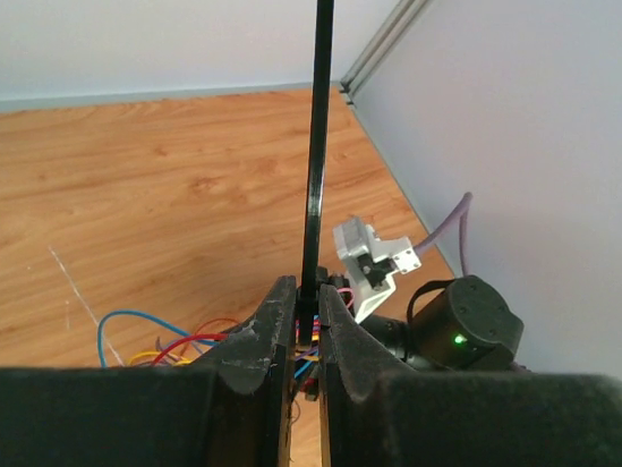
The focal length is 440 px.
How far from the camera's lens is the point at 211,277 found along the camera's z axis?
0.552 metres

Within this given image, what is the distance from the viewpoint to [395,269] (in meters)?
0.332

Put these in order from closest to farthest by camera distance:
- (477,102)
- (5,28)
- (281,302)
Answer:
(281,302), (5,28), (477,102)

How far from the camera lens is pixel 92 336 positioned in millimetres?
456

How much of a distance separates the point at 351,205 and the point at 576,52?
388 mm

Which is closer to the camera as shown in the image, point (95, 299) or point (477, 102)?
point (95, 299)

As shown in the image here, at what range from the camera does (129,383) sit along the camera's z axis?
3.3 cm

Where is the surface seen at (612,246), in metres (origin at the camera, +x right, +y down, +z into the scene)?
(0.442, 0.019, 0.646)

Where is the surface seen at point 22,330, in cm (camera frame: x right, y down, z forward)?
(-28.4, 9.5, 42.7)

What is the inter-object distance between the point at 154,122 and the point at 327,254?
1.019ft

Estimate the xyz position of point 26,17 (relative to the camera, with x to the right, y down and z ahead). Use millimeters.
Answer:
(-304, -231, 465)

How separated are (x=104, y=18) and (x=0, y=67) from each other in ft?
0.431

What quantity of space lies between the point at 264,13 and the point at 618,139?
52.7cm

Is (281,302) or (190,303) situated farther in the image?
(190,303)

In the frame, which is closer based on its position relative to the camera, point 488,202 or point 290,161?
point 290,161

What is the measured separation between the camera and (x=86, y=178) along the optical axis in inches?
20.95

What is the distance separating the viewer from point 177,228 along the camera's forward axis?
0.561 m

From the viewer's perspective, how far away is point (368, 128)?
36.04 inches

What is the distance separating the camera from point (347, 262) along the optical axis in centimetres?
33.0

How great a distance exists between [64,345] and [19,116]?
28.9 cm

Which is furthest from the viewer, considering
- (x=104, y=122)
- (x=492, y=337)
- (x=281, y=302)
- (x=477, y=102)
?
(x=477, y=102)

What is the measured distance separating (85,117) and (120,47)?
0.101 meters

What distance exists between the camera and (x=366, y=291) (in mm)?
334
